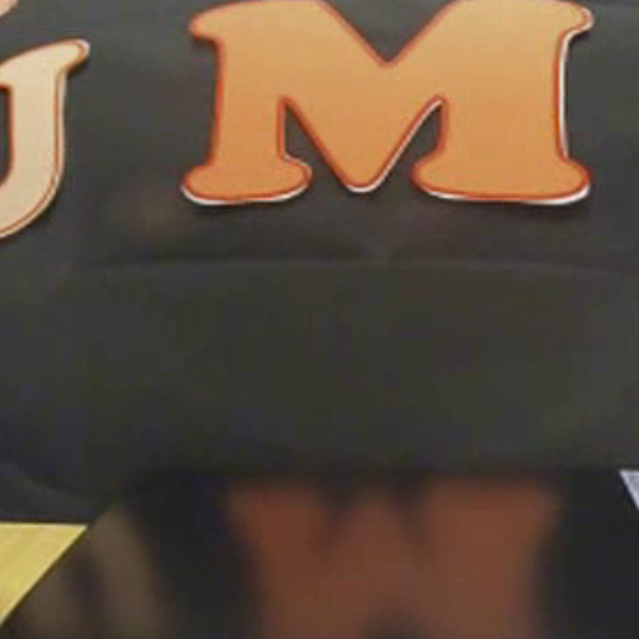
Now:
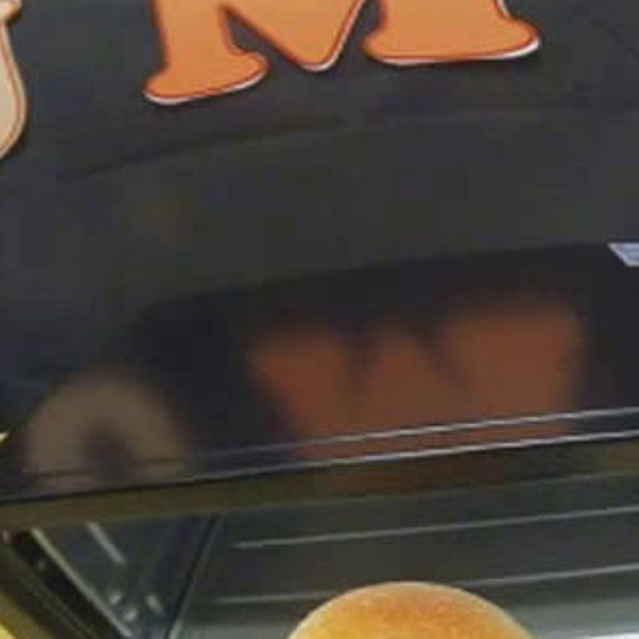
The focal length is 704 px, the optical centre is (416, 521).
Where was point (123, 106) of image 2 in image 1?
[158, 196]
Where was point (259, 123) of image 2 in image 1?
[287, 242]
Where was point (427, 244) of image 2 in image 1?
[427, 395]
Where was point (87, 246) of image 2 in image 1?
[87, 338]
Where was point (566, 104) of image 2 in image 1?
[597, 262]
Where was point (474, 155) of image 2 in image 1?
[492, 312]
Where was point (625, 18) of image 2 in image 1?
out of view
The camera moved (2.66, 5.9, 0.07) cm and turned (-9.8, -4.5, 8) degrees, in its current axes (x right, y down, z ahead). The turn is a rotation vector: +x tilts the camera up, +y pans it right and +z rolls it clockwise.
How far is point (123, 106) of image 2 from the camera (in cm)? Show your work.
Match in image 1: (158, 196)
Lens distortion: too large to triangulate
Estimated depth ≈ 57.7 cm
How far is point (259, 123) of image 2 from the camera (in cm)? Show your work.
Match in image 1: (287, 242)
Lens distortion: too large to triangulate
Estimated depth ≈ 60.0 cm
